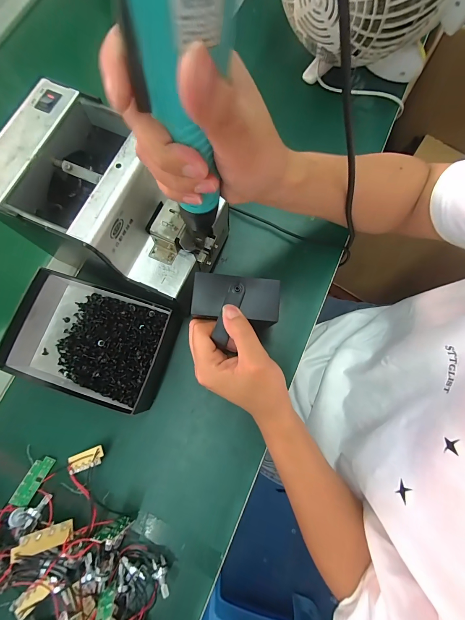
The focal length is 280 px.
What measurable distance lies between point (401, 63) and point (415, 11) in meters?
0.098

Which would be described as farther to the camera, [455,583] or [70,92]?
[70,92]

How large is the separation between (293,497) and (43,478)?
10.34 inches

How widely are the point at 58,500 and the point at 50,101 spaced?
0.378m

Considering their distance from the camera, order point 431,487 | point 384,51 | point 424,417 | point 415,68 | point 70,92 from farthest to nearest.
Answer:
point 415,68 > point 384,51 > point 424,417 > point 70,92 > point 431,487

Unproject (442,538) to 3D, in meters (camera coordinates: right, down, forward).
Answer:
(0.145, 0.158, 0.197)

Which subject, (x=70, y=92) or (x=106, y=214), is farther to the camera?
(x=70, y=92)

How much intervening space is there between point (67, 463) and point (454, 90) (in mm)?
971

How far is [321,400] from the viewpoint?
41.2 centimetres

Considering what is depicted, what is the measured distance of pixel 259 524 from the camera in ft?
3.340

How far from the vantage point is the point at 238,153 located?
14.8cm

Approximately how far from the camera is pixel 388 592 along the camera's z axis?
8.08 inches

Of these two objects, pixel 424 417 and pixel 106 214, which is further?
pixel 424 417

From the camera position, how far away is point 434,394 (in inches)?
11.04

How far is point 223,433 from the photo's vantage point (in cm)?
31.9

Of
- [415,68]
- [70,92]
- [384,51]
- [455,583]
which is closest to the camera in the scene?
[455,583]

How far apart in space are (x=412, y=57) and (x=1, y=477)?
73.5cm

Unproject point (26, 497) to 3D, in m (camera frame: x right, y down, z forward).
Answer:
(-0.211, 0.192, 0.292)

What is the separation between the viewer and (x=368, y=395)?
14.97 inches

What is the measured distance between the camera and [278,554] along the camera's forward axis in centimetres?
96.5

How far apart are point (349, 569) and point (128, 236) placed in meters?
0.392

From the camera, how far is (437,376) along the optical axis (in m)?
0.283

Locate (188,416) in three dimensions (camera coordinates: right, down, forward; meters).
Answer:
(-0.050, 0.120, 0.321)
